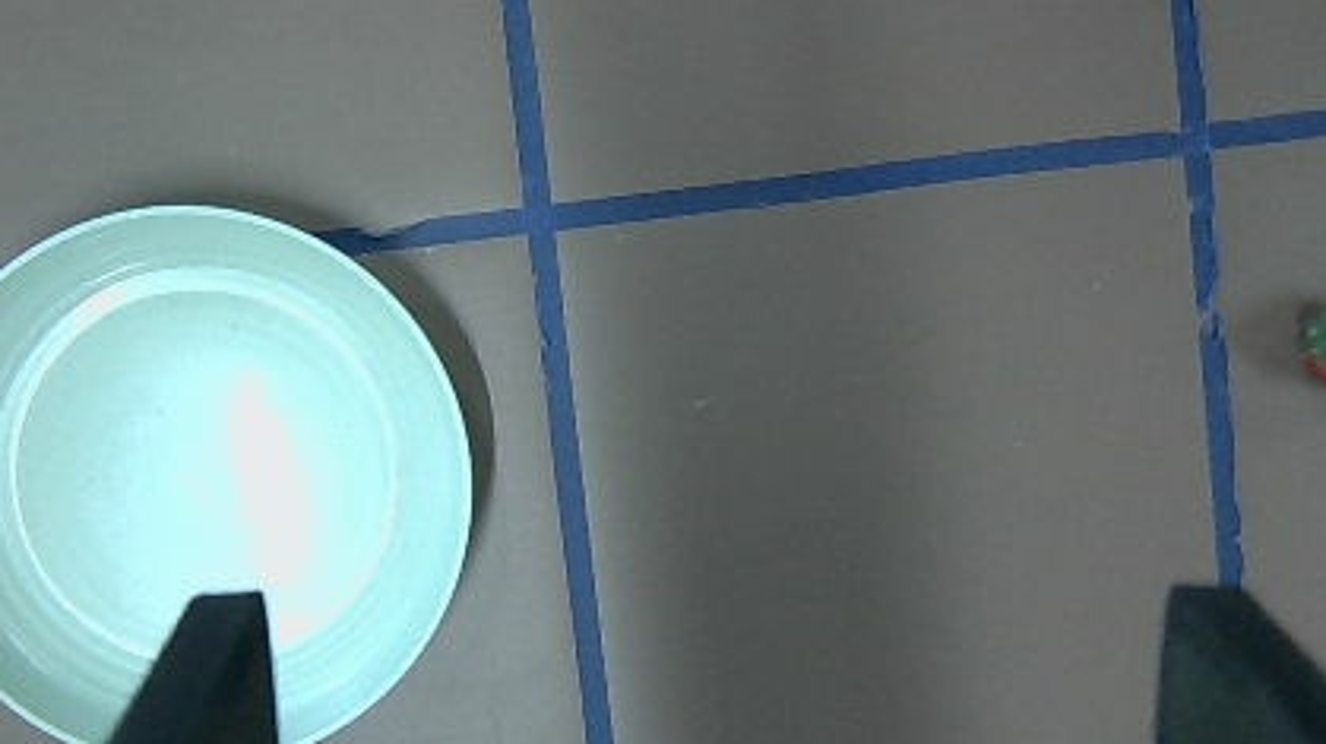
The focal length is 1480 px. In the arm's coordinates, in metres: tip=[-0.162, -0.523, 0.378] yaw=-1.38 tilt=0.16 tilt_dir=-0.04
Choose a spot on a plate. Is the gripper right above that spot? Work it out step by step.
Plate: pixel (178, 403)
Spot straight below the gripper: (627, 323)
Offset right in the picture ≈ -0.159 m
Offset up in the picture ≈ -0.024 m
Picture right, in the arm's axes = (cos(yaw), sin(yaw)) = (cos(-1.38), sin(-1.38)) = (0.190, -0.982)
Picture up, in the arm's axes = (-sin(yaw), cos(yaw)) = (0.982, 0.190)
Move = offset right × picture right + offset up × picture up = -0.159 × (0.190, -0.982) + (-0.024) × (0.982, 0.190) = (-0.054, 0.152) m
New position = tip + move = (-0.162, -0.523) + (-0.054, 0.152) = (-0.216, -0.371) m
Distance to move = √((-0.054)² + 0.152²) = 0.161 m
Lined up (within 0.02 m)? 0.161 ≥ 0.02, so no
